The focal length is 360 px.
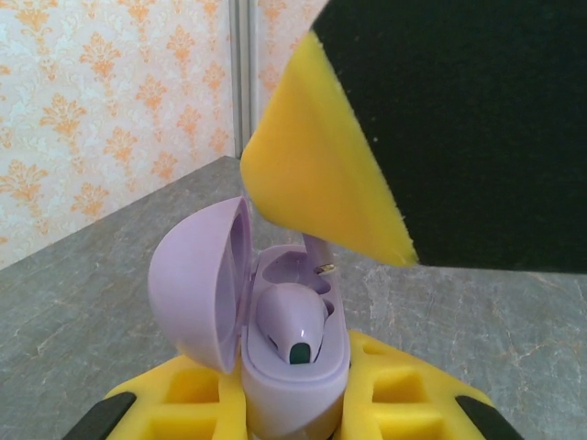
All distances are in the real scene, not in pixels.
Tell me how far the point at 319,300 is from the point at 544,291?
51.3cm

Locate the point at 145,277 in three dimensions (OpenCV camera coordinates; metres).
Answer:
(-0.180, 0.071, 0.450)

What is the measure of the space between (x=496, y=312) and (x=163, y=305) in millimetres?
464

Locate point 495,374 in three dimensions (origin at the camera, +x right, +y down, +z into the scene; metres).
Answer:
(0.206, 0.154, 0.357)

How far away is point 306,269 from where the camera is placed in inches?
3.41

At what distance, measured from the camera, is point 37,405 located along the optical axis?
1.025 ft

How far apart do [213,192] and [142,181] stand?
0.117 metres

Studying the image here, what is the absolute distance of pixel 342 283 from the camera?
0.456 m

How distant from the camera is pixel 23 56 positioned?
1.318 feet

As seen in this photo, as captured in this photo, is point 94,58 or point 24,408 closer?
point 24,408

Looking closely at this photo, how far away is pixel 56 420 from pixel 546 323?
51.1 cm

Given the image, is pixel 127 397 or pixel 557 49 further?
pixel 127 397

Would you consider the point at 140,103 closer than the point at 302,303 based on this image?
No

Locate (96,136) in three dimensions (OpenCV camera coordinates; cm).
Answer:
(-27.1, -11.9, 50.5)

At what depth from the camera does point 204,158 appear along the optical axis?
710 mm

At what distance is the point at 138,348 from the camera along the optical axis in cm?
36.4

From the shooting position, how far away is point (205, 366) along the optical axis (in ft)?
0.209

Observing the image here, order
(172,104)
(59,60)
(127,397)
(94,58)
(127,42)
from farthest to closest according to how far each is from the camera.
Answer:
(172,104)
(127,42)
(94,58)
(59,60)
(127,397)

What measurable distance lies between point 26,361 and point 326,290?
15.49 inches

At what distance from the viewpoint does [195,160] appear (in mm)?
695

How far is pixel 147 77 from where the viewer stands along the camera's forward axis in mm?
543

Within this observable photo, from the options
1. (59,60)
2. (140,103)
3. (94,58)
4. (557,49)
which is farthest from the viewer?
(140,103)
